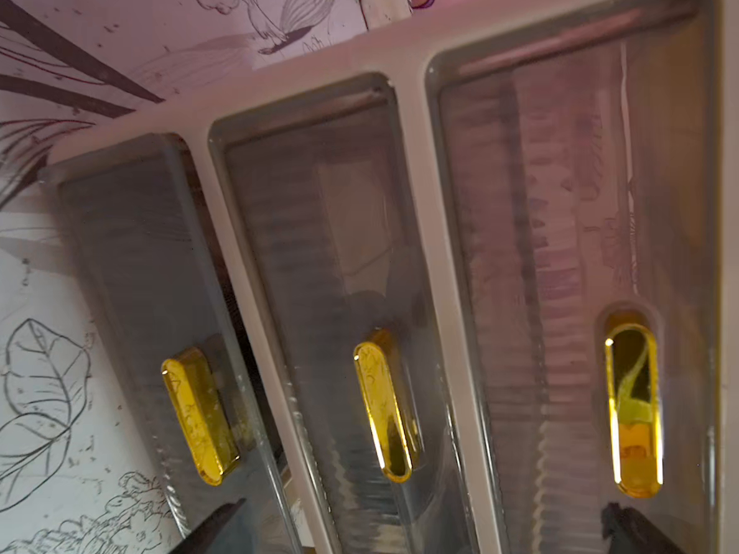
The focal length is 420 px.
how far between point 13,347 and the lowest drawer at pixel 163,347
A) 0.05 meters
B) 0.01 meters
C) 0.02 meters
A
Tell me the depth offset from point 218,113 to point 13,347.
A) 0.06 meters
B) 0.04 meters
B
Taking depth into account, what's the distance between point 646,437 and point 144,228?
A) 0.17 meters
B) 0.10 meters
A
Is point 81,45 nearer to the camera than the lowest drawer at pixel 163,347, or the other way round?
A) the lowest drawer at pixel 163,347
B) point 81,45
A
Estimate how far point 218,113 lies from point 81,45 in the physical scene.
A) 0.06 meters
B) 0.12 meters
B
Report the depth value at point 646,437.
A) 0.06 meters
B) 0.10 meters
B
which one closer to camera, point 647,64 or point 153,334?
A) point 153,334
B) point 647,64
B
